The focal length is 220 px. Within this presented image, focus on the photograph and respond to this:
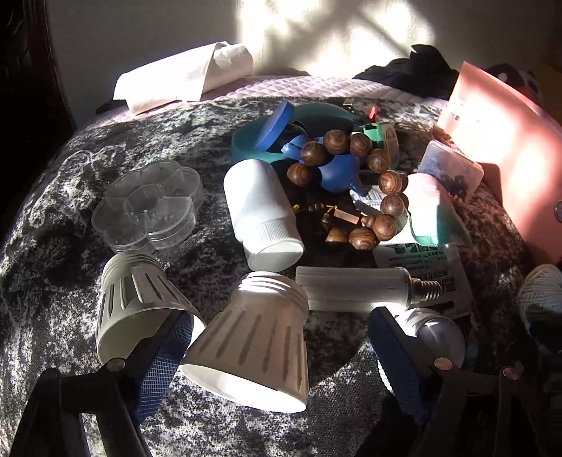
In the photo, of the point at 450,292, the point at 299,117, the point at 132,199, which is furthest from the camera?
the point at 299,117

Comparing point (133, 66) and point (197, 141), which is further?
point (133, 66)

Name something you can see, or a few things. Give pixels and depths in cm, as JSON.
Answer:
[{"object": "ribbed white plastic lamp housing", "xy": [253, 348], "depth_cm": 8.9}]

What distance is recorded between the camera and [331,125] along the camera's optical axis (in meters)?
0.242

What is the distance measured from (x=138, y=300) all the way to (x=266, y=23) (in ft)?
1.964

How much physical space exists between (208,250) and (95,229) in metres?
0.101

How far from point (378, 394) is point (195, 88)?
16.99 inches

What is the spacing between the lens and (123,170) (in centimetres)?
23.7

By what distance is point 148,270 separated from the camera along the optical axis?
0.405 ft

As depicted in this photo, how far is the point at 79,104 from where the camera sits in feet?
1.501

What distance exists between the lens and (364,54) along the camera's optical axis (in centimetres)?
49.9

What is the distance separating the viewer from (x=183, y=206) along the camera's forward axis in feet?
0.604

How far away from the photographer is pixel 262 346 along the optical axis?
0.091 metres

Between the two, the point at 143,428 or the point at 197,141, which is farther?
the point at 197,141

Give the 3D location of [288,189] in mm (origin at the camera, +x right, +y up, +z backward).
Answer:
(6, 36, -194)

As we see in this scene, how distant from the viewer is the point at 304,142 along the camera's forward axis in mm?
197

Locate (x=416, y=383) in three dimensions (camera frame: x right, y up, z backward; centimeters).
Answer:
(4.2, -4.5, -6.1)

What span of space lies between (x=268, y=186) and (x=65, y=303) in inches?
7.19
